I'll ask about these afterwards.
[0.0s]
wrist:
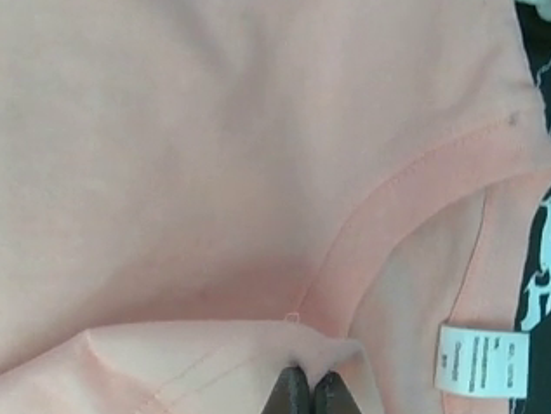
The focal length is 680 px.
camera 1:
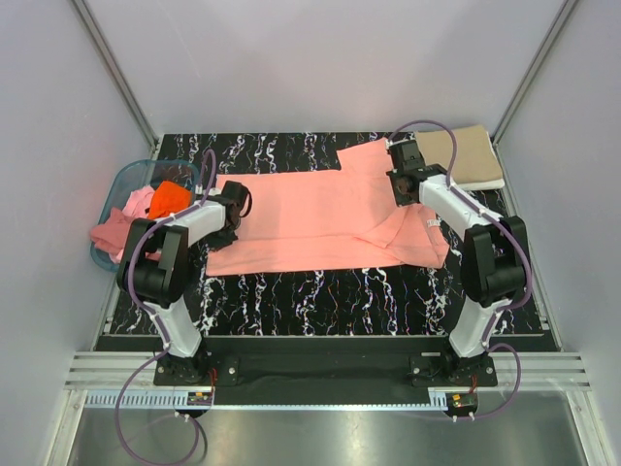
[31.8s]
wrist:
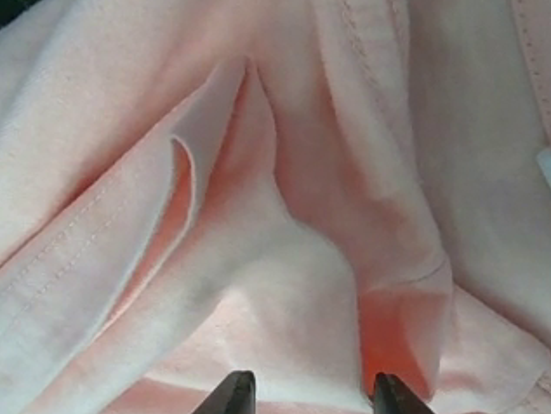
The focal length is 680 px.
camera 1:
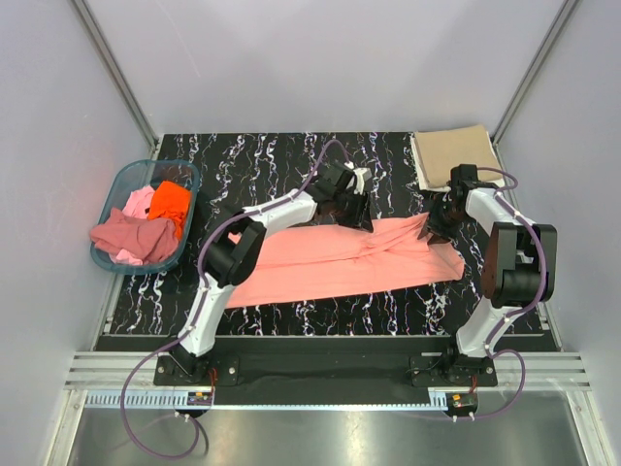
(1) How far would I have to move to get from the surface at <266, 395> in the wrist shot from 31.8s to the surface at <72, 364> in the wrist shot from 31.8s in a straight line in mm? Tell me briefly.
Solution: About 51 millimeters, straight-line.
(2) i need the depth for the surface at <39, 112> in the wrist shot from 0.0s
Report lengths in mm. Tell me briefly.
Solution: The surface at <39, 112> in the wrist shot from 0.0s sits about 218 millimeters away.
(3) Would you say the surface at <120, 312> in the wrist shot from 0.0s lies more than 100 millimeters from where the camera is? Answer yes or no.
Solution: yes
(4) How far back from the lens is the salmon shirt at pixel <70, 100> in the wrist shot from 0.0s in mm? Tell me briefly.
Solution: Maybe 219 millimeters.
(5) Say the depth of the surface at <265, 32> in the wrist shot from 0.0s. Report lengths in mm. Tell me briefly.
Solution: It's 227 millimeters away.
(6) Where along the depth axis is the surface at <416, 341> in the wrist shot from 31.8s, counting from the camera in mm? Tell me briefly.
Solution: Around 157 millimeters.
